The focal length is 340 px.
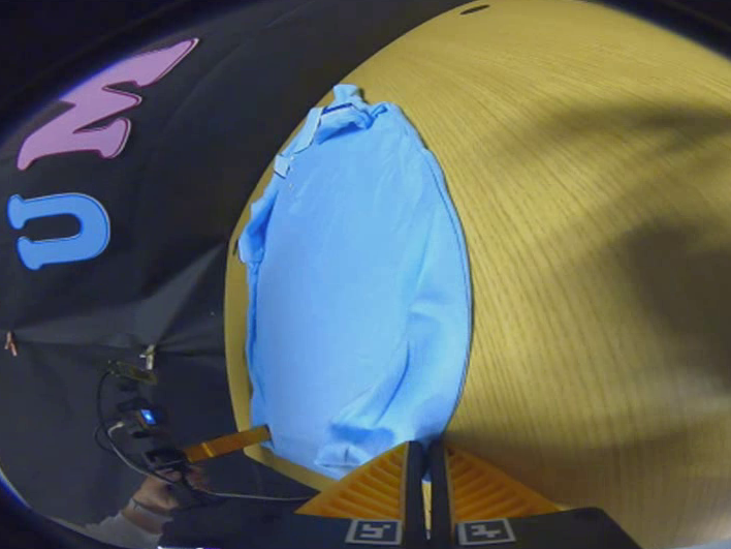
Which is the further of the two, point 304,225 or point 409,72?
point 304,225

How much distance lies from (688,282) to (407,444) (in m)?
0.137

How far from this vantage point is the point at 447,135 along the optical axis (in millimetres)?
193

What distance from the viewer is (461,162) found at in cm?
17.8

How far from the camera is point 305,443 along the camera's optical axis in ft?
0.983

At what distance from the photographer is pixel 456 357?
15.0cm

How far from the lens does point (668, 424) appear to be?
2.50 inches

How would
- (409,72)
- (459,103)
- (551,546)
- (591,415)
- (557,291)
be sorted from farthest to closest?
(409,72) > (459,103) > (557,291) > (591,415) > (551,546)

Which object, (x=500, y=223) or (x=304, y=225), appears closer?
(x=500, y=223)

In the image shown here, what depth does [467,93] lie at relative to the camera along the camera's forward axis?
185 mm

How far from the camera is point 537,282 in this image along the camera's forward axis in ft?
0.409

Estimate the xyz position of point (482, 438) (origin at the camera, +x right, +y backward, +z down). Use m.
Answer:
(0.054, -0.130, 0.088)

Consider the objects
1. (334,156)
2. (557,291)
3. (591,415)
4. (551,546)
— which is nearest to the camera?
(551,546)

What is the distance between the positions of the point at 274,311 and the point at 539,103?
0.391 meters

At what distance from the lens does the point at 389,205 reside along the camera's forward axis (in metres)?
0.227

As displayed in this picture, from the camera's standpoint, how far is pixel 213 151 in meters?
0.632

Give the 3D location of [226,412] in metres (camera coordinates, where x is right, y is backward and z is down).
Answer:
(-0.521, -1.010, 0.527)

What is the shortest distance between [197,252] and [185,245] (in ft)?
0.202

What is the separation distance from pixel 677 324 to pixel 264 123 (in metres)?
0.759

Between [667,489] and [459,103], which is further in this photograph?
[459,103]

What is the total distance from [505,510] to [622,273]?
10.2 cm

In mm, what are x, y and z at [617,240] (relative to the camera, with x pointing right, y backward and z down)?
(93, -97, -18)

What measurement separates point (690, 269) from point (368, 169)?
23.9 centimetres
